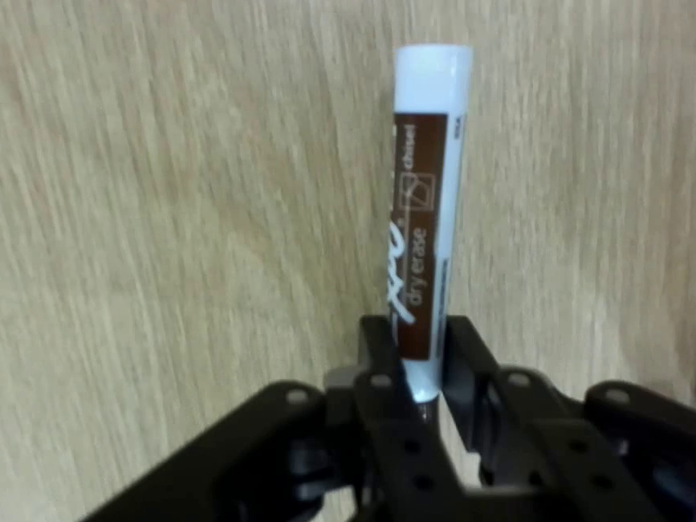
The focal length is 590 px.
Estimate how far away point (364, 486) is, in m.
0.112
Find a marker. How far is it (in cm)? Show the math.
Pixel: (422, 201)
Endpoints: (390, 222), (455, 226)
Apparent size = √((455 − 390)² + (226 − 222)²) = 65 px
True size ≈ 1.6 cm
Distance = focal length × true size ÷ apparent size = 590 × 1.6 ÷ 65 = 14.5 cm
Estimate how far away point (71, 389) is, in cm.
18.9
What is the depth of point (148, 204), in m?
0.171
